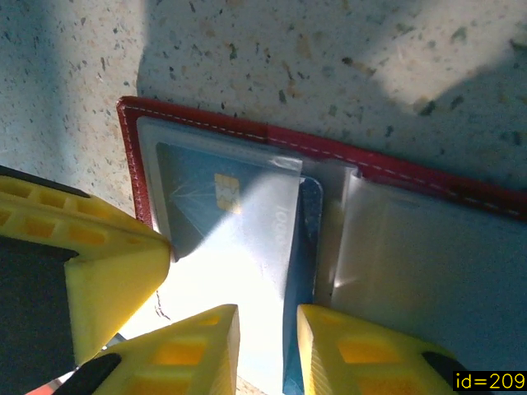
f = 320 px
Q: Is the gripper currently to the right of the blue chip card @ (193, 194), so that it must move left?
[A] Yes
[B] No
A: A
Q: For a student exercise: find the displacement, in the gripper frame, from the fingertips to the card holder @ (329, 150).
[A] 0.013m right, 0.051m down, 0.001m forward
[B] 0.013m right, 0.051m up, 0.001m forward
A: B
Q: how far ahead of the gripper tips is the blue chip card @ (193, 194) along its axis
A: 0.021m.
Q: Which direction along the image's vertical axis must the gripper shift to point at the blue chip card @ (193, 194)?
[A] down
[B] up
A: B
